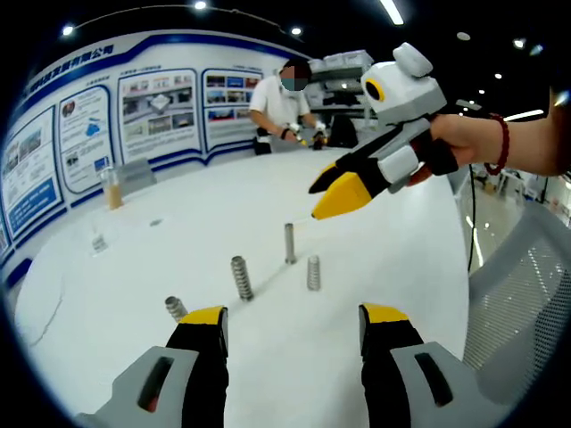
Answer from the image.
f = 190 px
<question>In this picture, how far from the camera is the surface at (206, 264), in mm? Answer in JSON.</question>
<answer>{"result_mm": 259}</answer>
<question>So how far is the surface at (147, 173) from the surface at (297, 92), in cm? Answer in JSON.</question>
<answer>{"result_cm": 151.0}</answer>
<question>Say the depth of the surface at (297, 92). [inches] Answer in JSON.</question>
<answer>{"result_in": 53.1}</answer>
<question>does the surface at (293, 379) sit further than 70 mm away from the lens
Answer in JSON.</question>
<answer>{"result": true}</answer>
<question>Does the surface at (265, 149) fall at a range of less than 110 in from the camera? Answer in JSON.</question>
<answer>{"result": true}</answer>
